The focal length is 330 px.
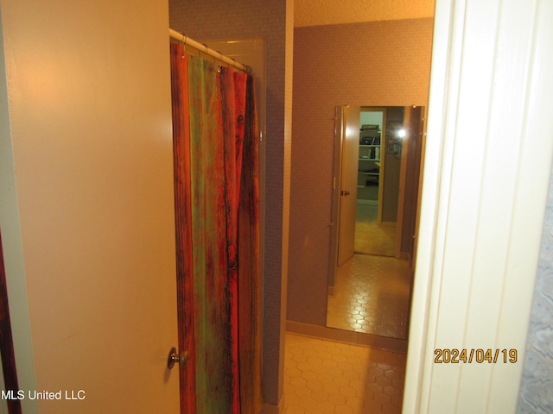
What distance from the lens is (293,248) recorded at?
9.17 ft

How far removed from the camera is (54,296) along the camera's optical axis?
59cm

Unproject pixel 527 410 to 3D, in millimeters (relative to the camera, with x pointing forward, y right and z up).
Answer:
(426, 320, -259)

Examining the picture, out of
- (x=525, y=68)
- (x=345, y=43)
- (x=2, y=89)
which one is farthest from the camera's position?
(x=345, y=43)

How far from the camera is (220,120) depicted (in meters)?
1.37

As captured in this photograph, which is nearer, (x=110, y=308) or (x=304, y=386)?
(x=110, y=308)

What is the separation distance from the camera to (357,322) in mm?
2777

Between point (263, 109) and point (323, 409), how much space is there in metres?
1.81

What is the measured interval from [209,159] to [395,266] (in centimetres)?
193

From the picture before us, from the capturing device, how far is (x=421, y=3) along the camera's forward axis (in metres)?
2.10

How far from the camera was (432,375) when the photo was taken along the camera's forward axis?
1.44 feet

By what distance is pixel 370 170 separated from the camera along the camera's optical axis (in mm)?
2598

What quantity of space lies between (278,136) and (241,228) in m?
0.52

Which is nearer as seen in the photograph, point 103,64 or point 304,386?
point 103,64

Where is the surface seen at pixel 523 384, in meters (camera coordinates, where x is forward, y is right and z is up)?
(0.42, 0.31, -0.23)

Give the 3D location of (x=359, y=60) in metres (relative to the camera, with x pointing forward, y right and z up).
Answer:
(2.46, 0.61, 1.08)

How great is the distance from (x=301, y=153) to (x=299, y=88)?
1.68 feet

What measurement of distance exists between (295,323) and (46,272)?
254 centimetres

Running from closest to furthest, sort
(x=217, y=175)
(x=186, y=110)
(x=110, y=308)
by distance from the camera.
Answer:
(x=110, y=308) → (x=186, y=110) → (x=217, y=175)

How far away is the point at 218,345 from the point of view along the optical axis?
1.47m

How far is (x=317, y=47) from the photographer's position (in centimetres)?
254

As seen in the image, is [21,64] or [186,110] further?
[186,110]

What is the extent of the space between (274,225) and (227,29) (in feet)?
3.54
